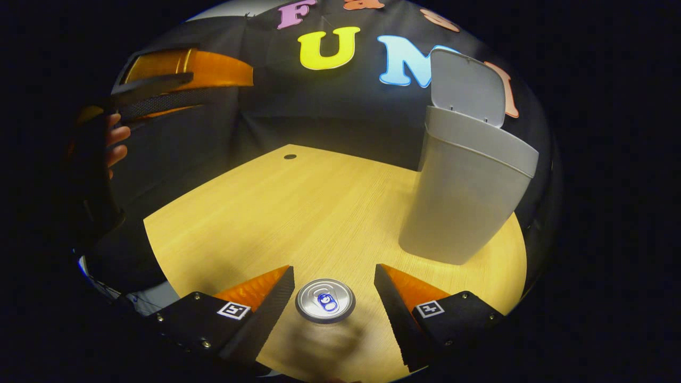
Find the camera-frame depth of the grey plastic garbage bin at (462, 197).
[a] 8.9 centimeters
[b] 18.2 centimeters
[b] 18.2 centimeters

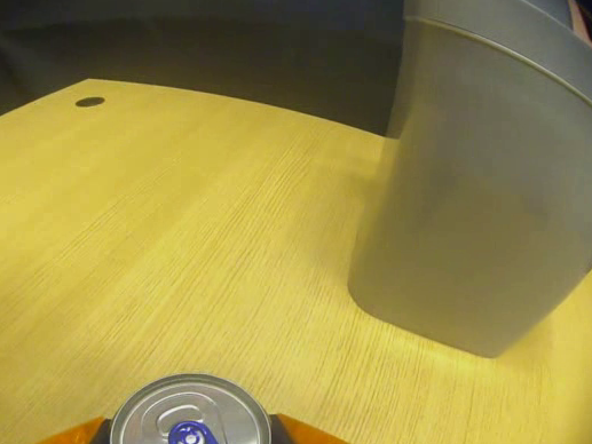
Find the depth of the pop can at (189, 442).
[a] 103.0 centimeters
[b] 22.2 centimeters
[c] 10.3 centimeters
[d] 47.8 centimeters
[c] 10.3 centimeters

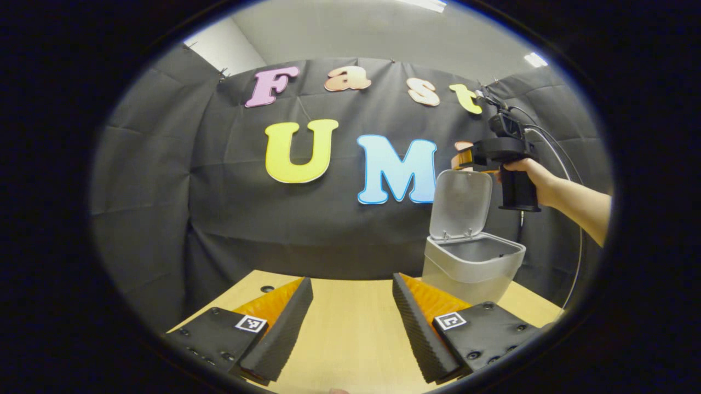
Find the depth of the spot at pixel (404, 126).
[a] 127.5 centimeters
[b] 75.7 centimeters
[b] 75.7 centimeters

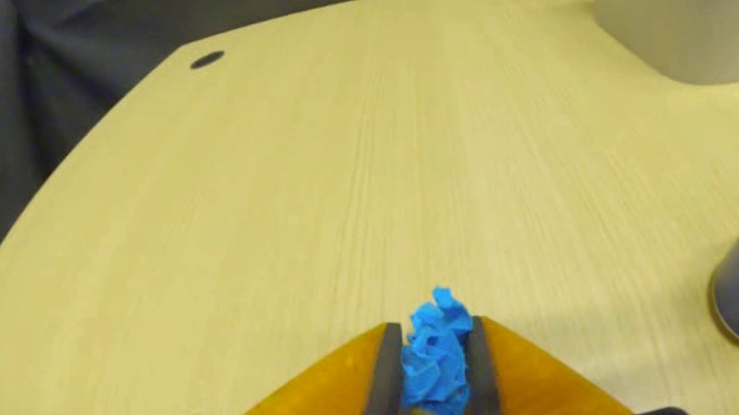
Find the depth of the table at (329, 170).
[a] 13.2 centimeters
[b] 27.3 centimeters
[b] 27.3 centimeters

